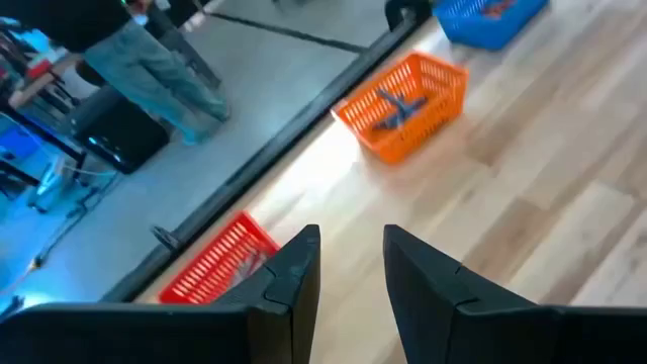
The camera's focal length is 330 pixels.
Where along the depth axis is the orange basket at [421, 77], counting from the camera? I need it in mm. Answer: 480
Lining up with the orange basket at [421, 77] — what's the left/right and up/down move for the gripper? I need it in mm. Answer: right: 129 / up: 40
